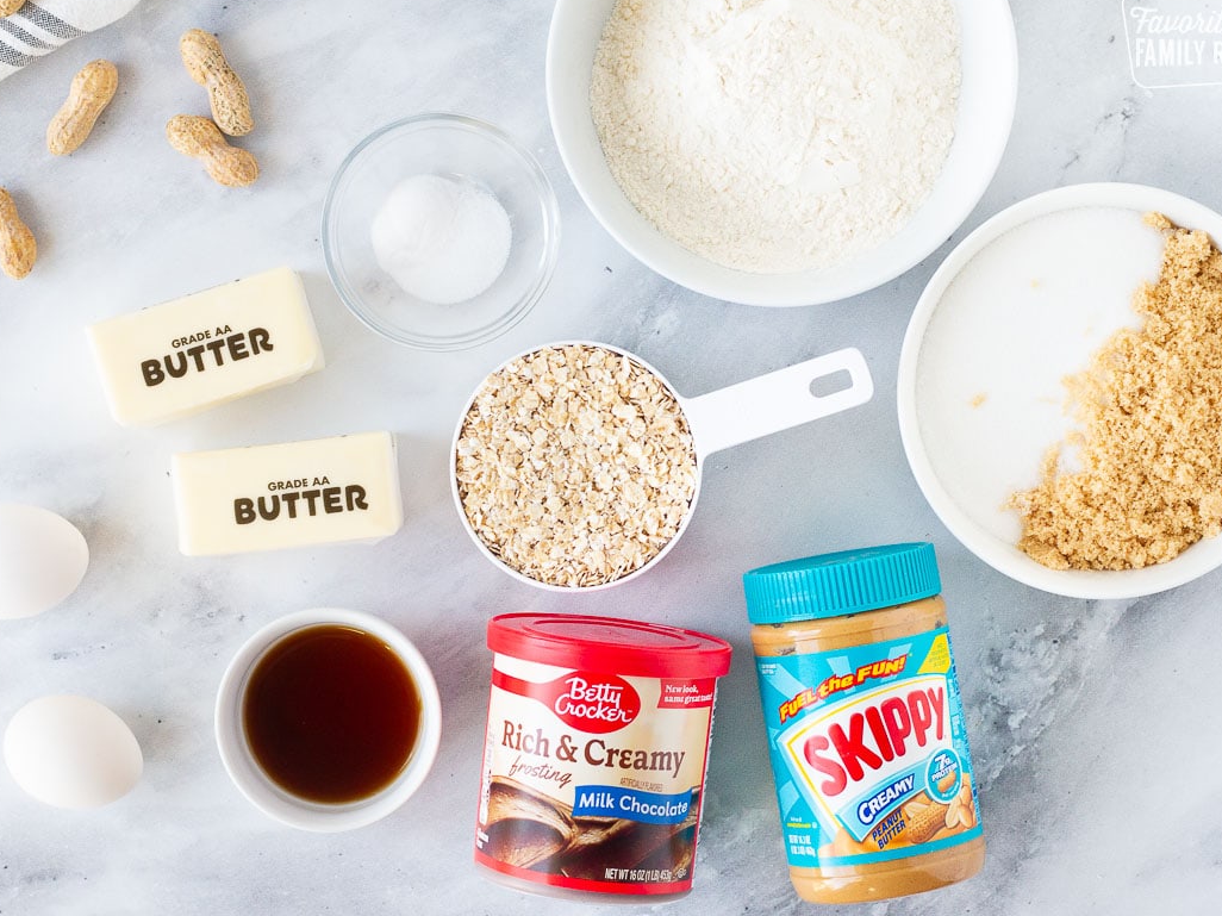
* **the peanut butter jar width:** 68 millimeters
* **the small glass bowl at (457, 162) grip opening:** 92 millimeters
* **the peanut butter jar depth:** 466 millimeters
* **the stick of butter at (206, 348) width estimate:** 41 millimeters
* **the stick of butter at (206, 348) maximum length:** 80 millimeters
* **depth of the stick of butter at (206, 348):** 504 millimeters
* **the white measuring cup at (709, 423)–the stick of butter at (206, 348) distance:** 188 millimeters
